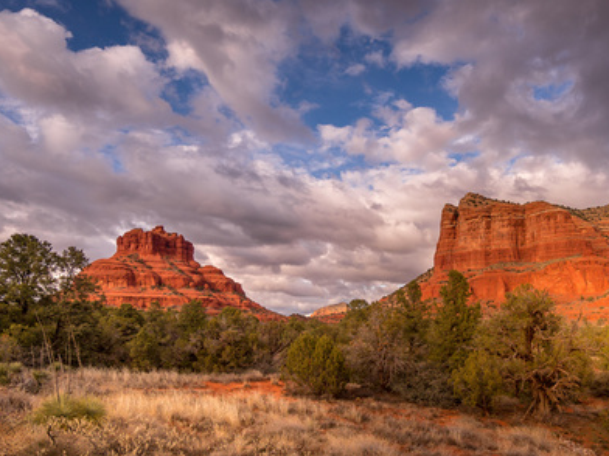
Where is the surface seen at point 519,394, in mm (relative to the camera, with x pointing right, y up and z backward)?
(10099, -7913, -17394)

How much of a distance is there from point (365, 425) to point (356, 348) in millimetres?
7763

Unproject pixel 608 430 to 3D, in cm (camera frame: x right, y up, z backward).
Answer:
(1126, -764, -1306)

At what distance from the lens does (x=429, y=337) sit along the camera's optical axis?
20627 mm

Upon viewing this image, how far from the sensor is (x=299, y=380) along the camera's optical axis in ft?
62.7

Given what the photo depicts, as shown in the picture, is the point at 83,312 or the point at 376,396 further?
the point at 83,312

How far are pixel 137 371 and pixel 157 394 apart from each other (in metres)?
10.1

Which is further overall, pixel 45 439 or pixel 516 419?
pixel 516 419

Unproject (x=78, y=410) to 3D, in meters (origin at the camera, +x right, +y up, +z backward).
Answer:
(-4.26, -3.71, -9.55)

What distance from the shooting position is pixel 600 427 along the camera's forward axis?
545 inches

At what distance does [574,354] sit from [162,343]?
25098 millimetres

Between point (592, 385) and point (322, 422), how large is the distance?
1892cm

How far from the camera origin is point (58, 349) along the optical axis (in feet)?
83.9

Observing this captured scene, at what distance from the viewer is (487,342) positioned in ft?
56.2

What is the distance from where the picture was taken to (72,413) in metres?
9.46

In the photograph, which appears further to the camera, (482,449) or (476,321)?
(476,321)

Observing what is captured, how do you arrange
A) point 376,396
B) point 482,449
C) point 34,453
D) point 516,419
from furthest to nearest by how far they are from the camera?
point 376,396
point 516,419
point 482,449
point 34,453

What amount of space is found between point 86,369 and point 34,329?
5849 millimetres

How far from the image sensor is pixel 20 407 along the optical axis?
461 inches

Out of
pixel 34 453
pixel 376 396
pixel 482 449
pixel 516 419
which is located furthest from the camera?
pixel 376 396

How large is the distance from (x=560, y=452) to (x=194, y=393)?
13.1 meters

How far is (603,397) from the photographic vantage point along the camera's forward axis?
20.6 metres

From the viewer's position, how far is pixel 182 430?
10.1m
